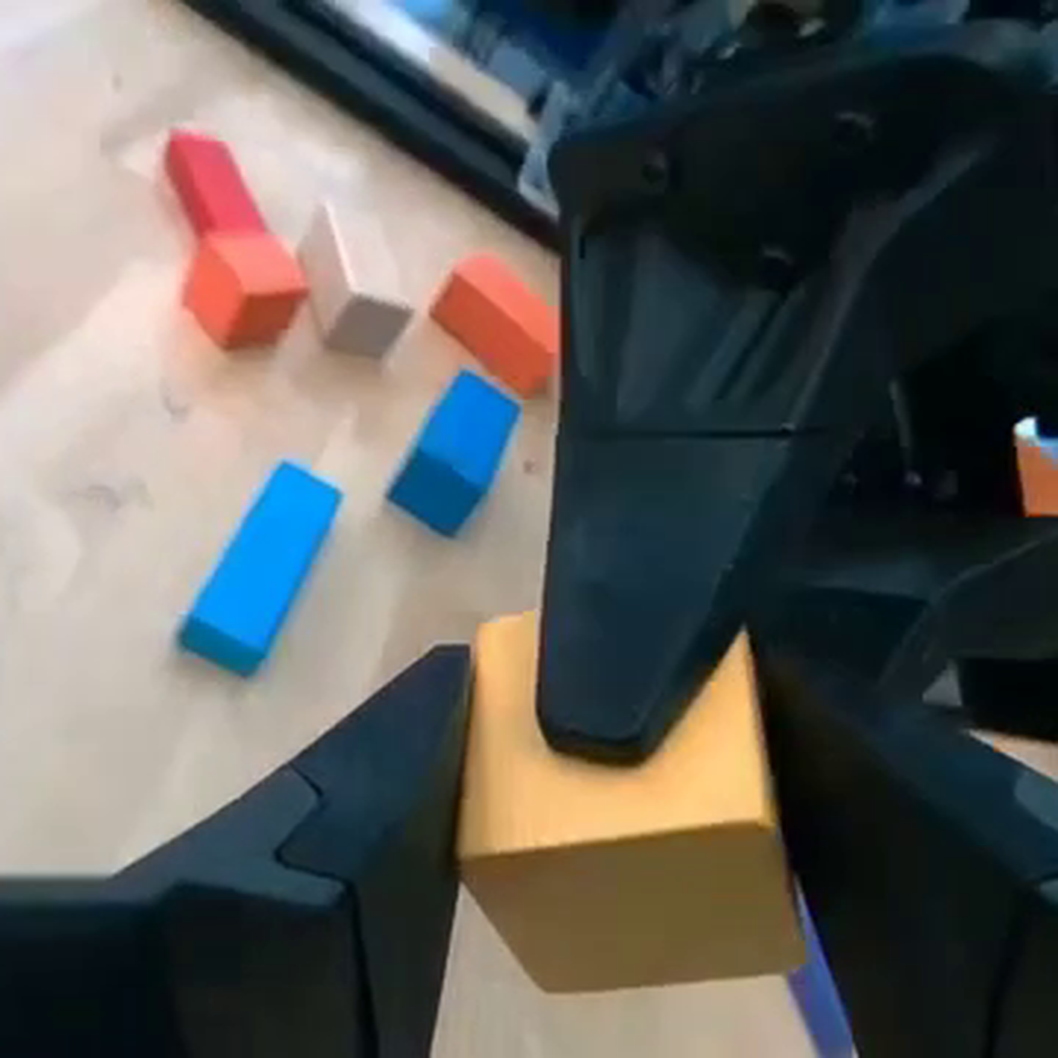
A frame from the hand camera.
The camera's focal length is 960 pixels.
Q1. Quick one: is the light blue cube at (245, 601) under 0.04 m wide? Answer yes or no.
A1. yes

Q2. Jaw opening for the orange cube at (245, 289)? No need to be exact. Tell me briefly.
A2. Looks like 0.04 m.

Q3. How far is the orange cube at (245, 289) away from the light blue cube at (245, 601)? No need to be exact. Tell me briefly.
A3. They're about 0.13 m apart.

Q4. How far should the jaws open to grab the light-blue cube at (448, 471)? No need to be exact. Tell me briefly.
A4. Best guess: 0.03 m.

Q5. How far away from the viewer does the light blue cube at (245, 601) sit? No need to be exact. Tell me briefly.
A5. I'd say 0.28 m.

